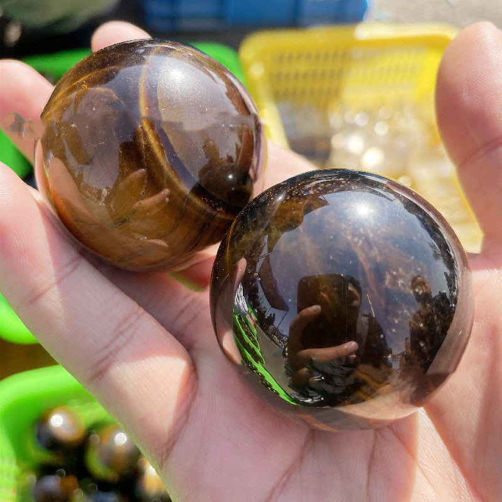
Can you tell how far the yellow plastic basket located at (357, 87) is from the camera (cm)? No need to be exact.
Its depth is about 62cm.

